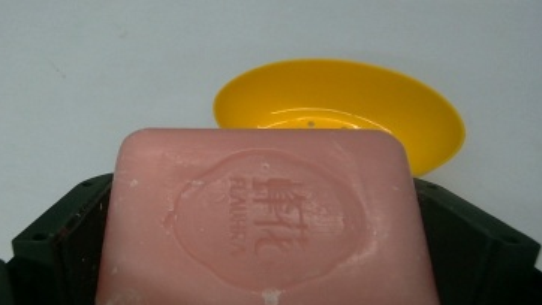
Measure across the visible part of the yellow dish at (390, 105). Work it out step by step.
Physical span: about 12.2 cm
Opposite edges: (232, 79), (463, 137)
Span in the image = sqrt((463 - 232)^2 + (137 - 79)^2) = 238 px
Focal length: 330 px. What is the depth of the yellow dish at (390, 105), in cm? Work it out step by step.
Depth = focal length * physical span / span in the image = 330 * 12.2 / 238 = 16.9 cm
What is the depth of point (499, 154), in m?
0.20
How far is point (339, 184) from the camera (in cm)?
7.8
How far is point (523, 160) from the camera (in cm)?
19.7
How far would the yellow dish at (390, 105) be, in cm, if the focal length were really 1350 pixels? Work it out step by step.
Depth = focal length * physical span / span in the image = 1350 * 12.2 / 238 = 69.2 cm
